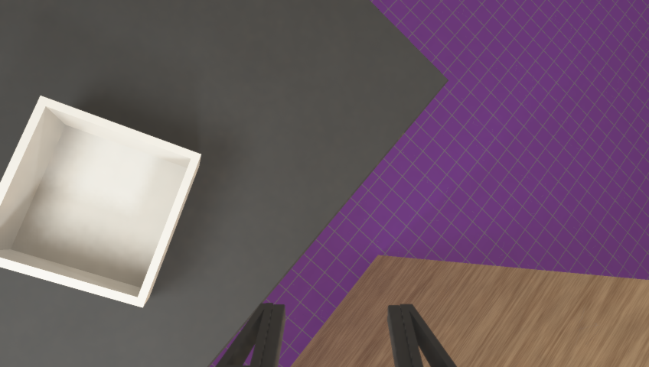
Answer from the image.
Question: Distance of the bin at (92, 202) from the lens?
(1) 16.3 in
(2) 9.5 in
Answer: (1) 16.3 in

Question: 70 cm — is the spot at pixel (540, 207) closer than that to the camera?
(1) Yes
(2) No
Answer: (2) No

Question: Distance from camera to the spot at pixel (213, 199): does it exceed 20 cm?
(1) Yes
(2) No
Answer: (1) Yes

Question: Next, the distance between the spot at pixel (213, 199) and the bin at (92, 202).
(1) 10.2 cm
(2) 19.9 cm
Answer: (1) 10.2 cm

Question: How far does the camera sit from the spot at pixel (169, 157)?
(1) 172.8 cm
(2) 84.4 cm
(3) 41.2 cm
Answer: (3) 41.2 cm

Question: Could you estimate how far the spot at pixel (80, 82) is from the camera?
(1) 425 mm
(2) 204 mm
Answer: (1) 425 mm

